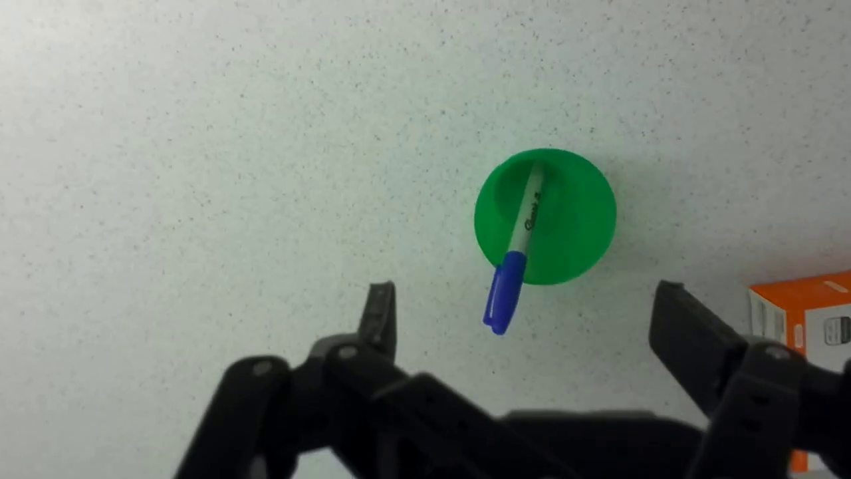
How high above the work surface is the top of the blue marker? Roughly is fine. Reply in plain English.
It reaches 11 centimetres.
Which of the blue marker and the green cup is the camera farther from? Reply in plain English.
The green cup, by depth.
